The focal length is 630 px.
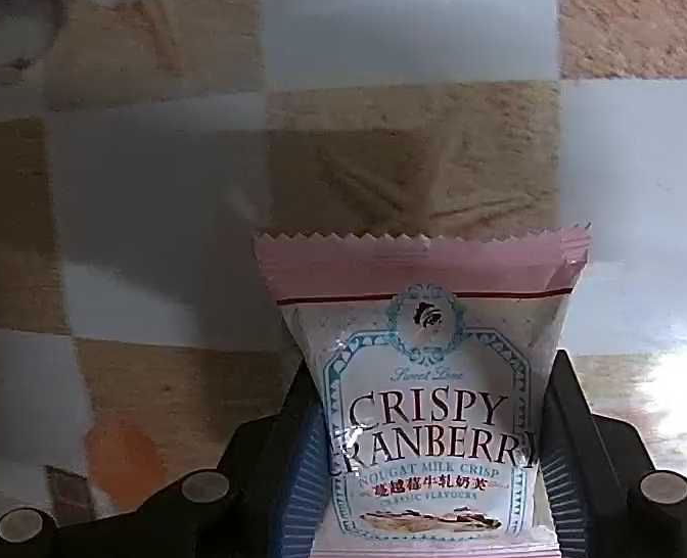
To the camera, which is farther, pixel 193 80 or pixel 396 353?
pixel 193 80

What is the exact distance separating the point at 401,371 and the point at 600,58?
8.3cm

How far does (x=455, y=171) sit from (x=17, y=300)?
14.2cm

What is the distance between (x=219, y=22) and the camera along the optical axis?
14.5cm

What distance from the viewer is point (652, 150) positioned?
12.9 cm

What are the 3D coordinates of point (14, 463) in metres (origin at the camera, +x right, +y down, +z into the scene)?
(-0.124, 0.071, 0.207)

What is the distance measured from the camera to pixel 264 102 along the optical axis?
14.8cm

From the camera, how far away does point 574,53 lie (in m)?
0.127

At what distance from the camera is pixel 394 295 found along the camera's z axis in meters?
0.098

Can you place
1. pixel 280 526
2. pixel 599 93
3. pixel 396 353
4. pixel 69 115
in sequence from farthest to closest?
pixel 69 115 → pixel 599 93 → pixel 396 353 → pixel 280 526

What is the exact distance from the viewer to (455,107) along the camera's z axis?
13.7 centimetres

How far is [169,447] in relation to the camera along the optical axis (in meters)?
0.183

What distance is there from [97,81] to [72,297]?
6.4cm

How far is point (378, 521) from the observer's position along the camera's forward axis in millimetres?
116

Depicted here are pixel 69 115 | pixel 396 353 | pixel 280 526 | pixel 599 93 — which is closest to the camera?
pixel 280 526

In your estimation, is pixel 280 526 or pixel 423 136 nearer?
pixel 280 526

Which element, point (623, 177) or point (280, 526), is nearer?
point (280, 526)

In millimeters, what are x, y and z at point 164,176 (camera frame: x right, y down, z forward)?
(-48, -26, 160)

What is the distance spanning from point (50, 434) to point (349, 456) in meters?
0.136

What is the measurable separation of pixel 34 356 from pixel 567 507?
0.557ft

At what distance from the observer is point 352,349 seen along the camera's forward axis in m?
0.102

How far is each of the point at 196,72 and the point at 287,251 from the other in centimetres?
7.6

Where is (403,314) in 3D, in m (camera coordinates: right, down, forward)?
(0.009, 0.006, 0.099)
